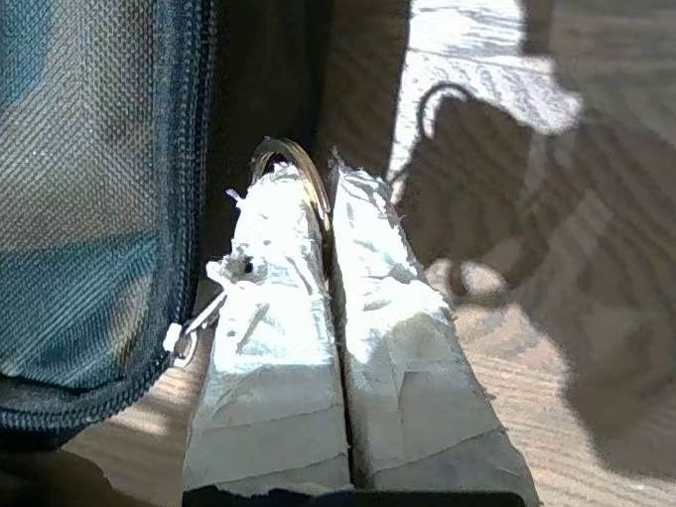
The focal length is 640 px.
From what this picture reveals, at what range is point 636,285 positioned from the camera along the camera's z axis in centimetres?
29.6

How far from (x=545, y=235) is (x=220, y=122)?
201 millimetres

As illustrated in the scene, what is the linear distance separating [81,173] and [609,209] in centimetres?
23.1

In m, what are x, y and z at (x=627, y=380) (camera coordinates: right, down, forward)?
(0.132, 0.058, 0.312)

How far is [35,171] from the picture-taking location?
5.16 inches

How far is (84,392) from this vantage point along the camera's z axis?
152mm

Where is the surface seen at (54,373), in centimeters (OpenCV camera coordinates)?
(-7.0, 3.0, 15.3)

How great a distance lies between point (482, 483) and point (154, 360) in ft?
0.30

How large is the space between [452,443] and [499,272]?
0.776 feet

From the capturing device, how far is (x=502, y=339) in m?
0.32

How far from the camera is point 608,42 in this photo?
0.26 meters

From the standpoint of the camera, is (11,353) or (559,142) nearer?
(11,353)

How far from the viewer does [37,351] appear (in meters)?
0.15

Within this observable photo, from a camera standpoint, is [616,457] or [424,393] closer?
[424,393]

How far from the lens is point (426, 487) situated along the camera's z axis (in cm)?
7.2

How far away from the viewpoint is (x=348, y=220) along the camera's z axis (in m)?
0.10

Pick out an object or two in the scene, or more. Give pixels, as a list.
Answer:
- zipper slider (184, 344)
- metal ring (291, 155)

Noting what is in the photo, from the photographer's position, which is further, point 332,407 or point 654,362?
point 654,362
